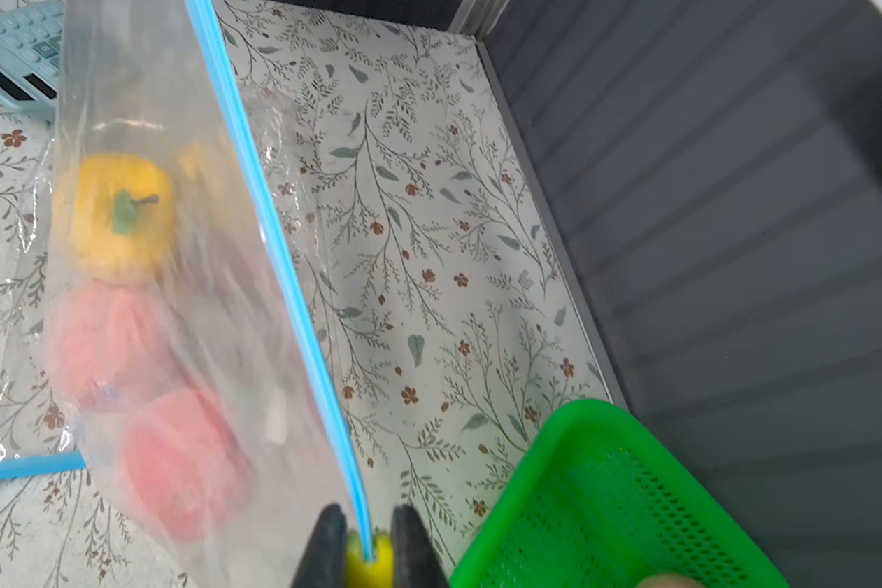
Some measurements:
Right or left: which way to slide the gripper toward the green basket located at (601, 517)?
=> right
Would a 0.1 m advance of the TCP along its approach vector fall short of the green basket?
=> yes
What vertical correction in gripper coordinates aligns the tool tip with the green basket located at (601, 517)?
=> down 0.296 m
